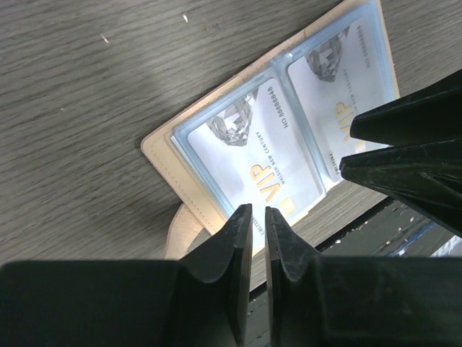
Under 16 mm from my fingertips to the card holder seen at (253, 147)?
Nope.

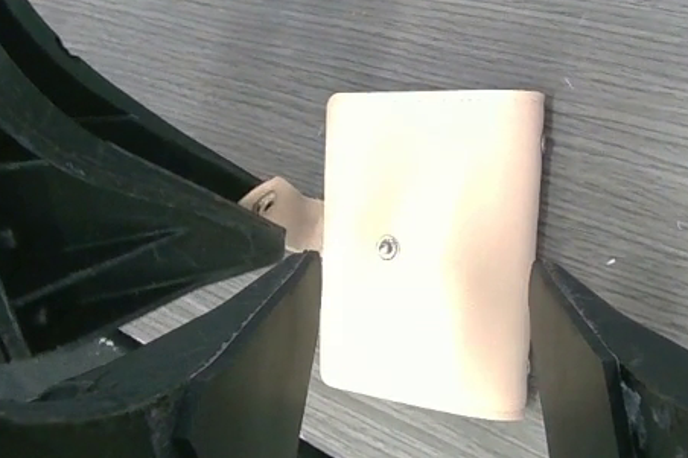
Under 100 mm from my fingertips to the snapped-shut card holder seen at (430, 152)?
Yep.

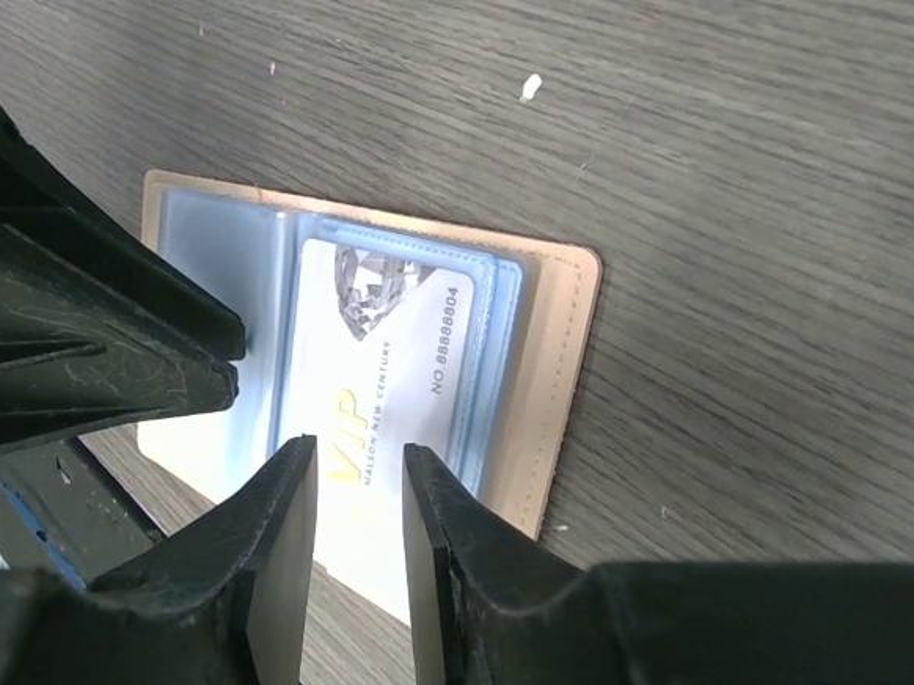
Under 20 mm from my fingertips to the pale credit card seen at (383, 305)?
Nope.

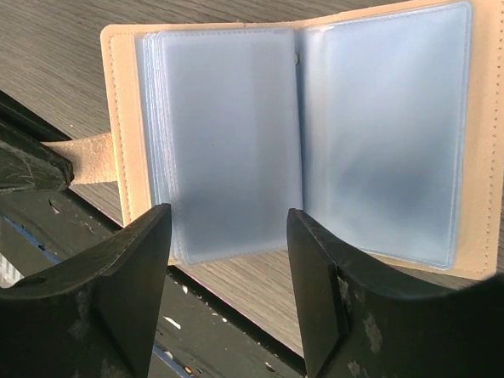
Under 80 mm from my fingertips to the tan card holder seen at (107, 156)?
Yep.

